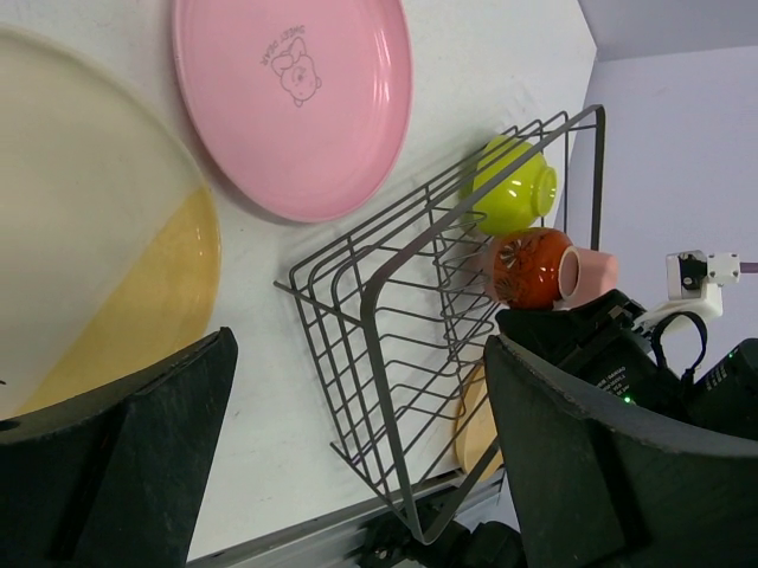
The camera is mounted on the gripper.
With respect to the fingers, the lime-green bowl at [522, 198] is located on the right.
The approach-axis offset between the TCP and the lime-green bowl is 11.7 inches.
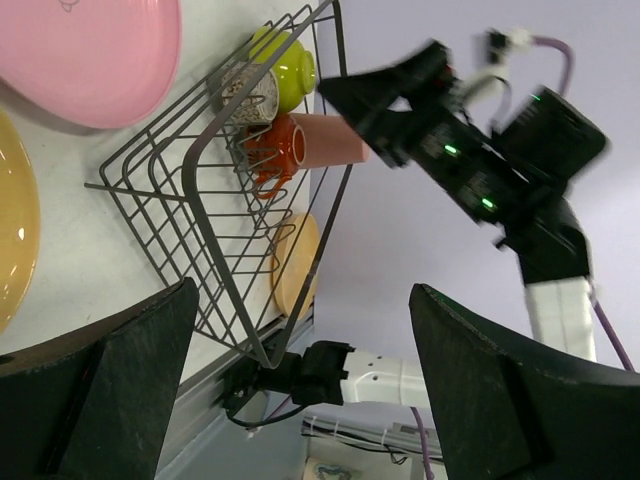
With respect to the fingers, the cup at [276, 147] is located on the left.
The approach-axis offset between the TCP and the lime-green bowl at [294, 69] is 15.2 inches.
